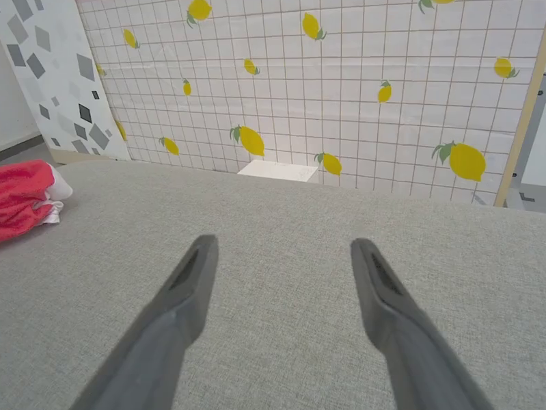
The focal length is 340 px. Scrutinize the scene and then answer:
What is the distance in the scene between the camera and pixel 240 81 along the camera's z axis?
3.092 feet

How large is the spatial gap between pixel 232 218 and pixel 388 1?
610 mm

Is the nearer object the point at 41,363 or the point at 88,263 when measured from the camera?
the point at 41,363

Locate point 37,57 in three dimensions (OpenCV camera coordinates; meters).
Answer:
(-0.872, -0.549, 1.253)

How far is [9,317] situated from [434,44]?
2.686ft

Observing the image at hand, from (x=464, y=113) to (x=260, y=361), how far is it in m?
0.732

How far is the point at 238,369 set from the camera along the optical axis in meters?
0.220

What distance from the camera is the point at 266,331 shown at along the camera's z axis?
24.2 centimetres

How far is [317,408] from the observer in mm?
194

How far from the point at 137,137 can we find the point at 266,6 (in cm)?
68.1

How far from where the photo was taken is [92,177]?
0.530m

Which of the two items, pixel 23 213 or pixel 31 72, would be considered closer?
pixel 23 213

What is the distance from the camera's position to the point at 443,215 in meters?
0.354

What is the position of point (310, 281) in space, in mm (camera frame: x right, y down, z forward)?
(32, 64, 280)

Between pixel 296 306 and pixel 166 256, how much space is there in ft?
0.462

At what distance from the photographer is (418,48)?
28.27 inches

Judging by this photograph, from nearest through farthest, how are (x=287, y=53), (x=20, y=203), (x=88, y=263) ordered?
(x=88, y=263)
(x=20, y=203)
(x=287, y=53)

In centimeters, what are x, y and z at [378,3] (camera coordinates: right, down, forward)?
(22.0, -41.8, 71.1)

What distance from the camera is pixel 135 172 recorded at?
0.535 m

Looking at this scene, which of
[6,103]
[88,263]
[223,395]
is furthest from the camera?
[6,103]

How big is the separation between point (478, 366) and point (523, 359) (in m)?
0.030

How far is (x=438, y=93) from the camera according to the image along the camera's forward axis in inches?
29.24

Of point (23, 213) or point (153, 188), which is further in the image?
point (153, 188)
